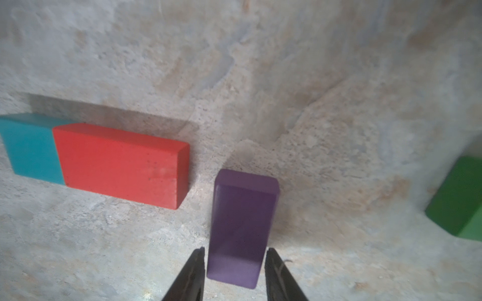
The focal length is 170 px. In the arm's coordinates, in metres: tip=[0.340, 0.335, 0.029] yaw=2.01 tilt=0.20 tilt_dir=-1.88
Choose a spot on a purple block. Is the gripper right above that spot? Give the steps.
Purple block: at (233, 270)
Where the gripper would land: (235, 254)
Gap right in the image ≈ 0.000 m
Gap up in the image ≈ -0.007 m
Image right, in the arm's axes = (cos(yaw), sin(yaw)) = (cos(2.01), sin(2.01)) = (-0.425, 0.905)
Image up, in the arm's axes = (-sin(yaw), cos(yaw)) = (-0.905, -0.425)
Move = gap right × image right + gap up × image up = 0.000 × (-0.425, 0.905) + (-0.007) × (-0.905, -0.425) = (0.006, 0.003) m
Goal = tip + move = (0.340, 0.335) + (0.006, 0.003) = (0.346, 0.338) m
Distance to move = √(0.006² + 0.003²) = 0.007 m
Lined up (within 0.02 m)? 0.007 < 0.02, so yes
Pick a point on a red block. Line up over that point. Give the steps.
Red block: at (122, 164)
Where the gripper would land: (235, 254)
Gap right in the image ≈ -0.052 m
Gap up in the image ≈ 0.050 m
Image right, in the arm's axes = (cos(yaw), sin(yaw)) = (cos(2.01), sin(2.01)) = (-0.425, 0.905)
Image up, in the arm's axes = (-sin(yaw), cos(yaw)) = (-0.905, -0.425)
Move = gap right × image right + gap up × image up = -0.052 × (-0.425, 0.905) + 0.050 × (-0.905, -0.425) = (-0.023, -0.068) m
Goal = tip + move = (0.340, 0.335) + (-0.023, -0.068) = (0.317, 0.267) m
Distance to move = √((-0.023)² + (-0.068)²) = 0.072 m
Lined up before moving (within 0.02 m)? 0.072 ≥ 0.02, so no
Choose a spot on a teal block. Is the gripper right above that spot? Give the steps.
Teal block: at (37, 139)
Where the gripper would land: (235, 254)
Gap right in the image ≈ -0.095 m
Gap up in the image ≈ 0.060 m
Image right, in the arm's axes = (cos(yaw), sin(yaw)) = (cos(2.01), sin(2.01)) = (-0.425, 0.905)
Image up, in the arm's axes = (-sin(yaw), cos(yaw)) = (-0.905, -0.425)
Move = gap right × image right + gap up × image up = -0.095 × (-0.425, 0.905) + 0.060 × (-0.905, -0.425) = (-0.014, -0.111) m
Goal = tip + move = (0.340, 0.335) + (-0.014, -0.111) = (0.326, 0.224) m
Distance to move = √((-0.014)² + (-0.111)²) = 0.112 m
Lined up (within 0.02 m)? 0.112 ≥ 0.02, so no
